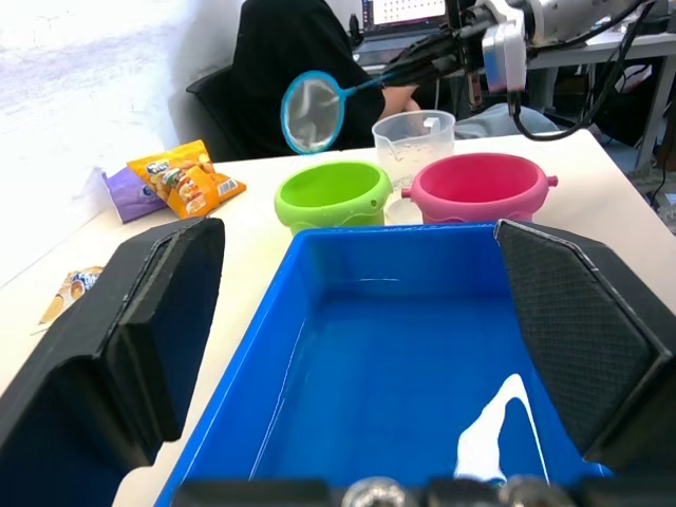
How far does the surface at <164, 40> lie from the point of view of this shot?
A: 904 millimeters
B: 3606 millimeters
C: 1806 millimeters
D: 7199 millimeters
A
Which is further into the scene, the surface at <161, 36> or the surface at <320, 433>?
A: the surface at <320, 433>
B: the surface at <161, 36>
B
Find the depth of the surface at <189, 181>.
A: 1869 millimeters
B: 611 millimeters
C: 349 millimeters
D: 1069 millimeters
B
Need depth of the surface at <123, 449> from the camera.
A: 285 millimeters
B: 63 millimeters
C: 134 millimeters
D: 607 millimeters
B
